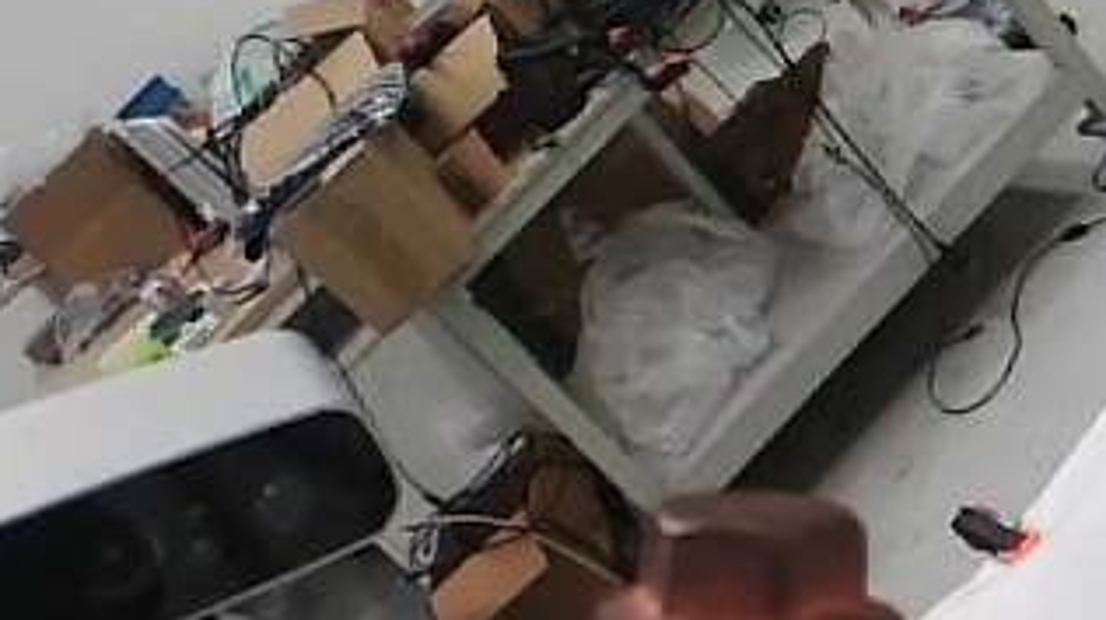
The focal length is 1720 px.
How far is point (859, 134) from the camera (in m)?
2.864
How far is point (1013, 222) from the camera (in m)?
2.909
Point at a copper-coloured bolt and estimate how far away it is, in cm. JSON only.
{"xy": [754, 607], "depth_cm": 10.5}
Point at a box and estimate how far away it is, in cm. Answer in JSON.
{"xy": [92, 222], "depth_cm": 332.3}
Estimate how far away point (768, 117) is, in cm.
299.8
